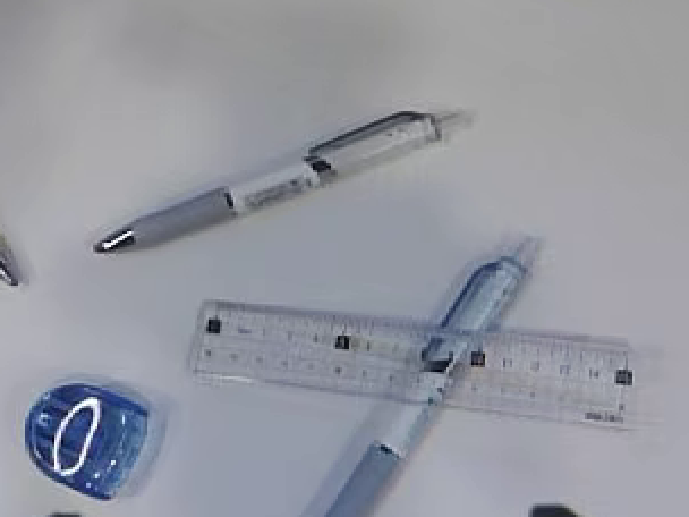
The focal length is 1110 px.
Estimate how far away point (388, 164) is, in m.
0.425
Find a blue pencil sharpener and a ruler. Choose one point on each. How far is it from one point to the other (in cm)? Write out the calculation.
Blue pencil sharpener: pixel (87, 431), depth: about 39.3 cm
Ruler: pixel (545, 375), depth: about 39.4 cm
Difference in the image plane: about 16.3 cm
Depth difference = 39.4 - 39.3 = 0.1 cm
Distance = sqrt(difference in the image plane^2 + depth difference^2) = sqrt(16.3^2 + 0.1^2) = 16.3 cm
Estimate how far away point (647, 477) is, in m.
0.391
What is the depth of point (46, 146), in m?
0.439
